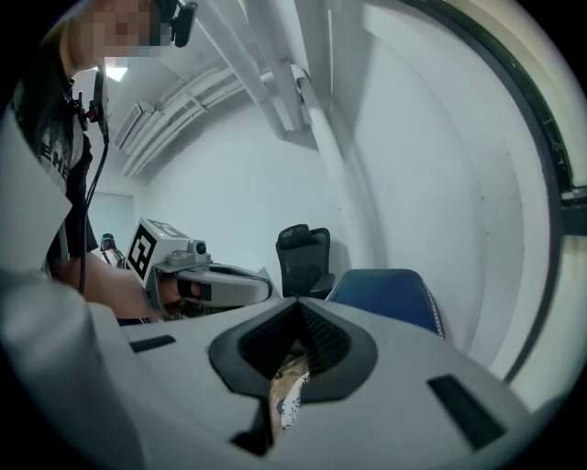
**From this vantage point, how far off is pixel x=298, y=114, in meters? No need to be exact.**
1.0

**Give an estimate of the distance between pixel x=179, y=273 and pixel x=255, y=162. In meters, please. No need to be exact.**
1.5

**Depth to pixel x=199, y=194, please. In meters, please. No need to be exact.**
1.5

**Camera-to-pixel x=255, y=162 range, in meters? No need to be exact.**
1.4

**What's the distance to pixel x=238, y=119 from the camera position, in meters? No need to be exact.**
1.4

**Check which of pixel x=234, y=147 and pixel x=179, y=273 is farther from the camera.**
pixel x=234, y=147

